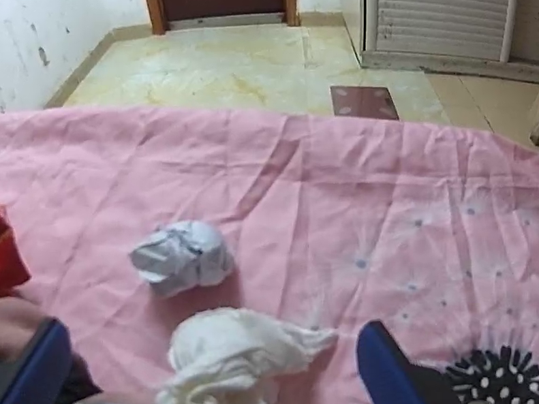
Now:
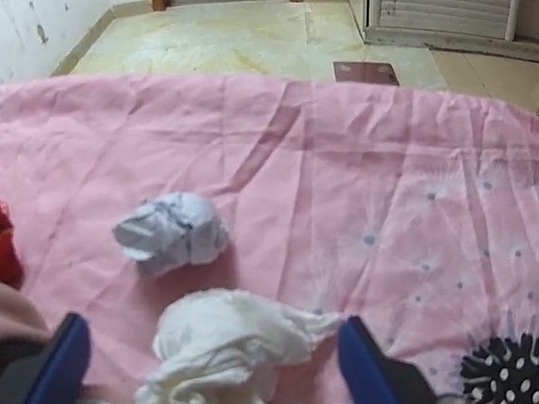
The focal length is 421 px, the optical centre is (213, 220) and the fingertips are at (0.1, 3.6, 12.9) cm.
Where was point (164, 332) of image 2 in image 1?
[178, 345]
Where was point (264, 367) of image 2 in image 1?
[267, 375]
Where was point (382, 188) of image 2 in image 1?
[373, 216]
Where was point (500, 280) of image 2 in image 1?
[481, 297]
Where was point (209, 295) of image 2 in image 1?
[217, 313]
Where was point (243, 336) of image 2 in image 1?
[249, 348]
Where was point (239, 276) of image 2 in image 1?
[243, 296]
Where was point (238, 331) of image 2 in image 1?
[244, 343]
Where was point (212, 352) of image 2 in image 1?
[222, 361]
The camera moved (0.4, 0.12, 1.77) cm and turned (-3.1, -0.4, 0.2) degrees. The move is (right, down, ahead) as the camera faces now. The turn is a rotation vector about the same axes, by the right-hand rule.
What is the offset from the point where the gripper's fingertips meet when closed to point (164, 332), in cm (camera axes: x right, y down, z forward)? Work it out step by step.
In image 1: (178, 345)
Lens distortion: small
Without the rotation = (178, 345) rotated by (3.1, 0.4, -0.2) degrees = (182, 321)
Disparity in x = 182 - 164 = 18 px
Pixels from centre = 182 - 213 = -31 px
Depth = (focal length * move right - pixels from centre * move ahead) / disparity = (421 * 0.4 - (-31) * 1.77) / 18 = (168.4 - (-54.87)) / 18 = 223.27 / 18 = 12.4 cm
Right of the camera = (x - centre x) * depth / focal length = (164 - 213) * 12.4 / 421 = -1.4 cm
Down from the camera = (y - centre y) * depth / focal length = (332 - 220) * 12.4 / 421 = 3.3 cm
Offset = (right, down, depth) - fingertips = (-1.4, 3.3, 12.4) - (0.1, 3.6, 12.9) = (-1.5, -0.3, -0.5) cm
Between the fingers? yes
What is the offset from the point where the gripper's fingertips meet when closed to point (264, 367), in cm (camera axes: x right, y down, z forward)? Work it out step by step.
In image 1: (267, 375)
Lens distortion: too large to triangulate
Depth by eye: about 11.1 cm
Right of the camera: about 1.4 cm
Down from the camera: about 4.1 cm
Offset = (right, down, depth) - fingertips = (1.4, 4.1, 11.1) - (0.1, 3.6, 12.9) = (1.3, 0.5, -1.8) cm
Between the fingers? yes
